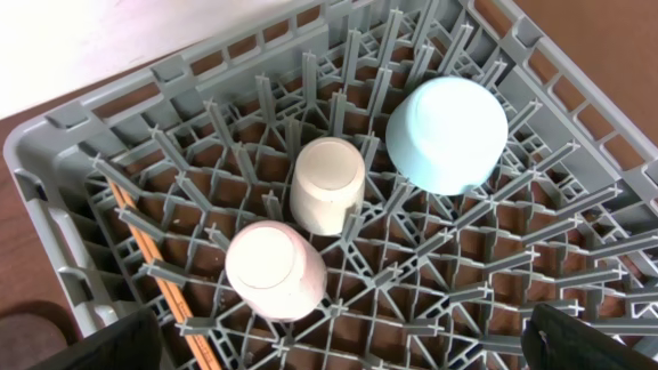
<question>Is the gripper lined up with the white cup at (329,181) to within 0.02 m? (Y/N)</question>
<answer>N</answer>
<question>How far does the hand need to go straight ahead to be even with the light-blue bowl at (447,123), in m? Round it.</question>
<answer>0.27 m</answer>
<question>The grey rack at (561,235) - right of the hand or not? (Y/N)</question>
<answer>Y</answer>
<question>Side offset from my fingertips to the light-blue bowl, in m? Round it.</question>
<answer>0.10 m to the right</answer>
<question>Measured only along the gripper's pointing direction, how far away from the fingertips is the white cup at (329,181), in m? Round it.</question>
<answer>0.21 m</answer>
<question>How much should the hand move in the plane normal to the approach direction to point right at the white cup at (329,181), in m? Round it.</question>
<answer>0.01 m to the left, 0.04 m down</answer>
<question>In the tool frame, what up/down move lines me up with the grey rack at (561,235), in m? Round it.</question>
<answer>0.12 m down</answer>
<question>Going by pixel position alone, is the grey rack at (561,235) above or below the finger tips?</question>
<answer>above</answer>
